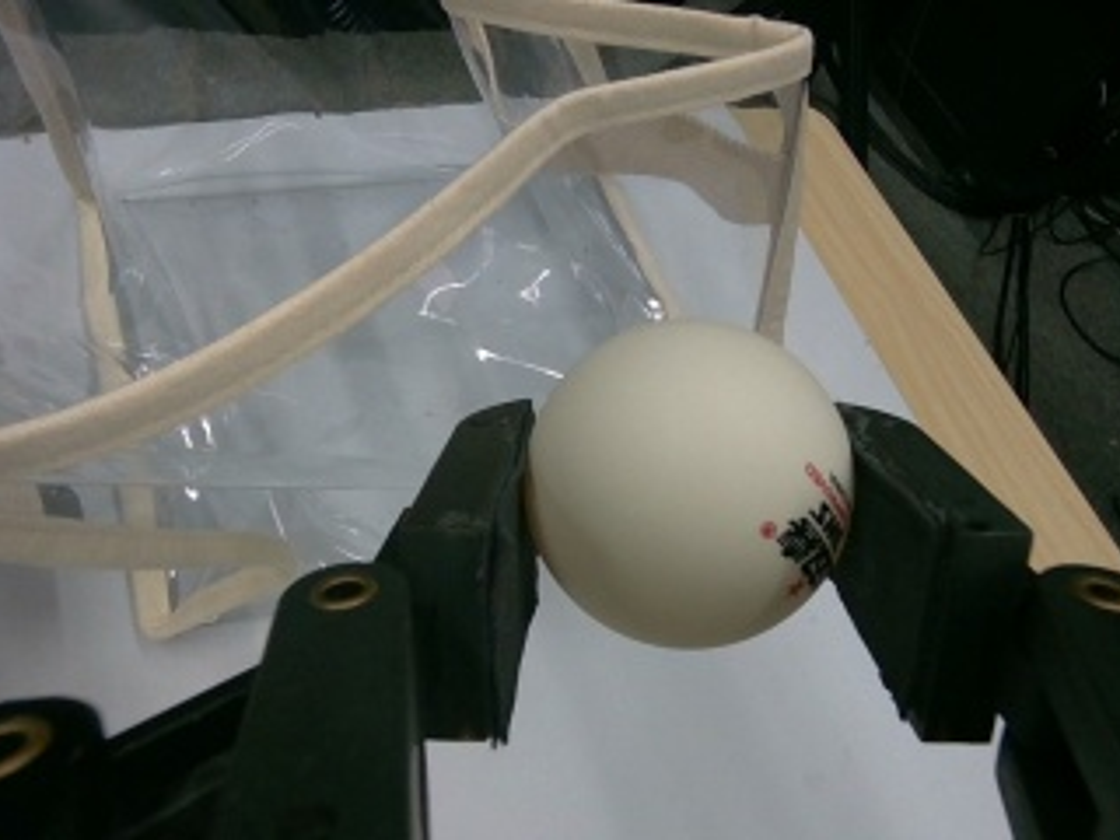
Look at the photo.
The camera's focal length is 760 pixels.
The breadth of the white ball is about 3.6 centimetres.
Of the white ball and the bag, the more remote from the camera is the bag.
